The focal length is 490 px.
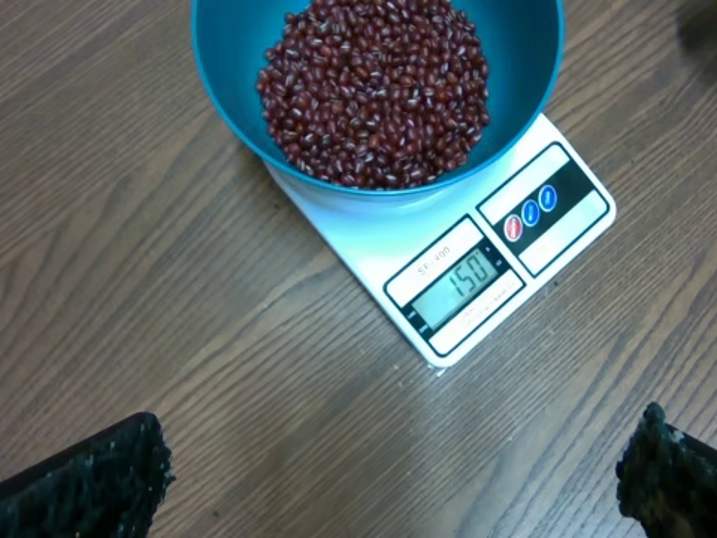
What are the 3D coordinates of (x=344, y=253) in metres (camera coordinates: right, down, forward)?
(-0.007, -0.009, 0.283)

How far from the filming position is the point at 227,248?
0.31 m

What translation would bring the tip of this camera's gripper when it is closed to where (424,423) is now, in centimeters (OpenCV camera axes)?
(3.1, 5.8, 19.1)

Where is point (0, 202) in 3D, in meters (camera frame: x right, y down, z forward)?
(-0.220, -0.041, 0.321)

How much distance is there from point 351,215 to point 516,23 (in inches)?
5.34

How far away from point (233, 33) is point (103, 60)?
135mm

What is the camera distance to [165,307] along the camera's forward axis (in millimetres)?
305

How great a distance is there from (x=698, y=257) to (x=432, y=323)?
18.2cm

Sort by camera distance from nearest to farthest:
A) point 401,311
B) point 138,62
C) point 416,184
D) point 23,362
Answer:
1. point 416,184
2. point 401,311
3. point 23,362
4. point 138,62

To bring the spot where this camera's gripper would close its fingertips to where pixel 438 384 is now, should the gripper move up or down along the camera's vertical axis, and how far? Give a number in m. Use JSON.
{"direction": "down", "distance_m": 0.036}

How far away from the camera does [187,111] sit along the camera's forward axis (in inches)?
12.79

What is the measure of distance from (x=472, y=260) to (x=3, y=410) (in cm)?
28.6

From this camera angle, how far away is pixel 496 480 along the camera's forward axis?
0.913 feet

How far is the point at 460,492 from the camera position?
0.28 metres

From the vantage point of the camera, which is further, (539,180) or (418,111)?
(539,180)

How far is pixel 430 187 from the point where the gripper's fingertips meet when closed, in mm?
131

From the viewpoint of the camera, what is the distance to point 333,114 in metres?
0.26

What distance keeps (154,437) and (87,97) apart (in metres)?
0.30

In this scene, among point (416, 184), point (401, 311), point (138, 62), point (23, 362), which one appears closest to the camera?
point (416, 184)

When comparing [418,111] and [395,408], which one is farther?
[395,408]

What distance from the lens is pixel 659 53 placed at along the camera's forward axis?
316 mm

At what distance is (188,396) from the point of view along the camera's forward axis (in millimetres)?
295

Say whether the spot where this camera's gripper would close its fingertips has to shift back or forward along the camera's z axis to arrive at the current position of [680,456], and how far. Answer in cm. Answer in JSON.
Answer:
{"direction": "back", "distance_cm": 1.8}

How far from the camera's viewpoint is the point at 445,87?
0.849 ft

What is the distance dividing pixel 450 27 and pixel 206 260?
199 mm

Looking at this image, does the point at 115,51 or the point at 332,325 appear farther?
the point at 115,51

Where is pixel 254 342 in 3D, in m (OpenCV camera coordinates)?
(-0.061, 0.044, 0.298)
